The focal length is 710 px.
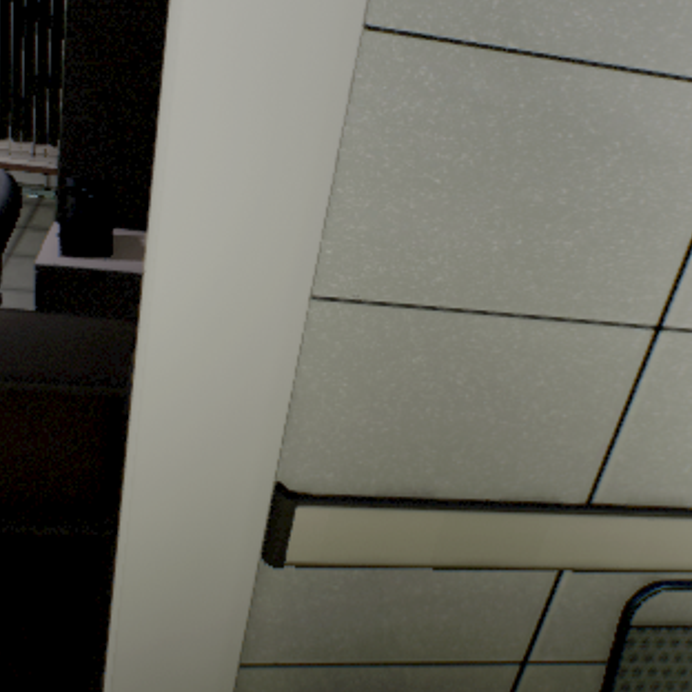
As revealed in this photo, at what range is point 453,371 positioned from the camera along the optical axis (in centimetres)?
146

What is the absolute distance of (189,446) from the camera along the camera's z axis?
1395 mm

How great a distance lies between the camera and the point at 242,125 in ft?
3.57

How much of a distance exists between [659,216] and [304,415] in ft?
2.56

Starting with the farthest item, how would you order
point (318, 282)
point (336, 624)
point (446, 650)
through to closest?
1. point (446, 650)
2. point (336, 624)
3. point (318, 282)

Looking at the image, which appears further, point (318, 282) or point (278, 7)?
point (318, 282)

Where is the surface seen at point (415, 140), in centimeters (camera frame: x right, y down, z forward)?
(12, -36, 119)

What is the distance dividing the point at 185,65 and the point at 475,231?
60 centimetres

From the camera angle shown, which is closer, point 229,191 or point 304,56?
point 304,56

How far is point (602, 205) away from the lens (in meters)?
1.33

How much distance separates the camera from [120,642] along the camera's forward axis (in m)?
1.63

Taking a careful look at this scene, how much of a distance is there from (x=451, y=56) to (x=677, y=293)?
698mm

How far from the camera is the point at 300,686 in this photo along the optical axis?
6.13ft

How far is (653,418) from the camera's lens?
5.36 feet

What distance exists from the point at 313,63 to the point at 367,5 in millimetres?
119

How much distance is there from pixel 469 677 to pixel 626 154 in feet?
4.50

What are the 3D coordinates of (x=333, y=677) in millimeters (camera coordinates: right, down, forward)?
(-41, 787, 1876)

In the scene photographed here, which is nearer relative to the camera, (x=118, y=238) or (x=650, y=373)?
(x=650, y=373)

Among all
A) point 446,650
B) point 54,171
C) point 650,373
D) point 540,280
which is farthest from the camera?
point 54,171

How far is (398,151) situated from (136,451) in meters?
0.75

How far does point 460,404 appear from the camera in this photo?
4.96 ft

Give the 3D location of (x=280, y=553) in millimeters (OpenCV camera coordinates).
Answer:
(-144, 418, 1556)

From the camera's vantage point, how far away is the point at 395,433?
1.52 meters
